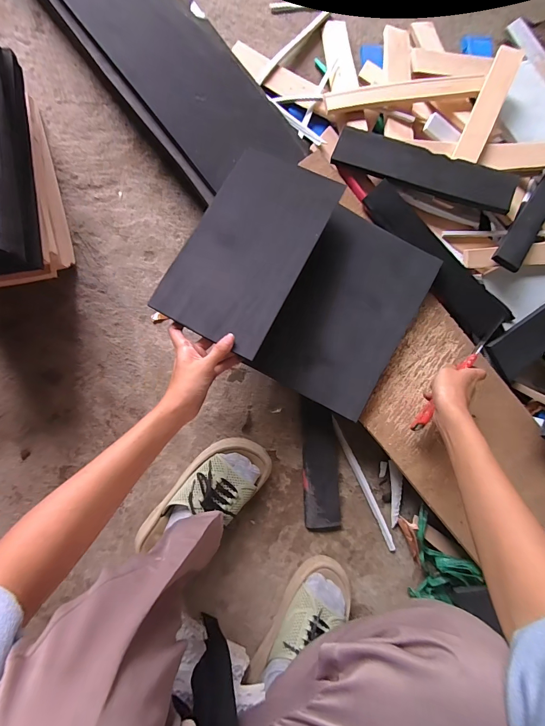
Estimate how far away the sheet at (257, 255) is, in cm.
43.4
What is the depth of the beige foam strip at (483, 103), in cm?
51.9
